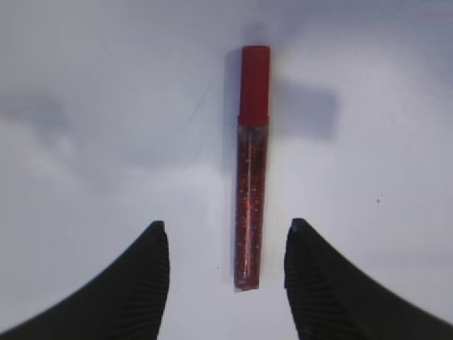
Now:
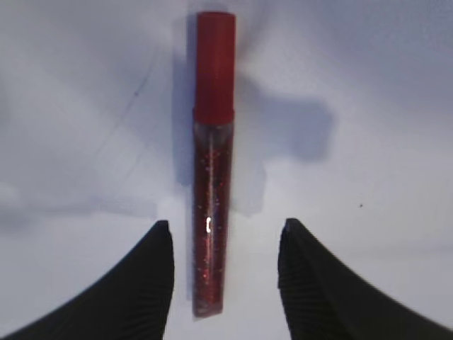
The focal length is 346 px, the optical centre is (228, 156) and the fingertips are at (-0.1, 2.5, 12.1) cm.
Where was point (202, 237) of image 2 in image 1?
[242, 217]
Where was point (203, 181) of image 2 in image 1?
[243, 171]
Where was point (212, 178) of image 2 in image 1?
[250, 168]
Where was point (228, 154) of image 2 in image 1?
[263, 151]
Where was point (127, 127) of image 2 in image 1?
[189, 129]
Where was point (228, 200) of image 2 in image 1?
[263, 187]
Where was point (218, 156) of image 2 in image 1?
[254, 151]
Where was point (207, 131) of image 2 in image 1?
[247, 131]
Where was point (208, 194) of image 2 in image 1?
[247, 180]
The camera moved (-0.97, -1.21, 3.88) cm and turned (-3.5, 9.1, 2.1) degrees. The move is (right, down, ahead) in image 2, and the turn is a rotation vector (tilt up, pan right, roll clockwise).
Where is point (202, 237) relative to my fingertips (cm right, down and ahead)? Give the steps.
In image 1: (242, 217)
Lens distortion: small
Corrected for the turn = (242, 217) rotated by (3.5, -9.1, -2.1) degrees = (189, 196)
Parallax in y = 196 - 237 = -41 px
Pixels from centre = 196 - 156 = 40 px
Depth = (focal length * move down - pixels from centre * move ahead) / parallax = (346 * (-1.21) - 40 * 3.88) / (-41) = (-418.66 - 155.2) / (-41) = -573.86 / (-41) = 14.0 cm
Right of the camera = (x - centre x) * depth / focal length = (202 - 228) * 14.0 / 346 = -1.1 cm
Down from the camera = (y - centre y) * depth / focal length = (237 - 156) * 14.0 / 346 = 3.3 cm
From the fingertips = (right, down, depth) - fingertips = (-1.1, 3.3, 14.0) - (-0.1, 2.5, 12.1) = (-1.0, 0.8, 1.9) cm
Between the fingers? maybe
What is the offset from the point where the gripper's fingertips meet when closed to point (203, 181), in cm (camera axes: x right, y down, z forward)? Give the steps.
In image 1: (243, 171)
Lens distortion: small
Corrected for the turn = (243, 171) rotated by (3.5, -9.1, -2.1) degrees = (188, 150)
Parallax in y = 150 - 181 = -31 px
Pixels from centre = 150 - 156 = -6 px
Depth = (focal length * move down - pixels from centre * move ahead) / parallax = (346 * (-1.21) - (-6) * 3.88) / (-31) = (-418.66 - (-23.28)) / (-31) = -395.38 / (-31) = 12.8 cm
Right of the camera = (x - centre x) * depth / focal length = (203 - 228) * 12.8 / 346 = -0.9 cm
Down from the camera = (y - centre y) * depth / focal length = (181 - 156) * 12.8 / 346 = 0.9 cm
From the fingertips = (right, down, depth) - fingertips = (-0.9, 0.9, 12.8) - (-0.1, 2.5, 12.1) = (-0.8, -1.6, 0.7) cm
Between the fingers? maybe
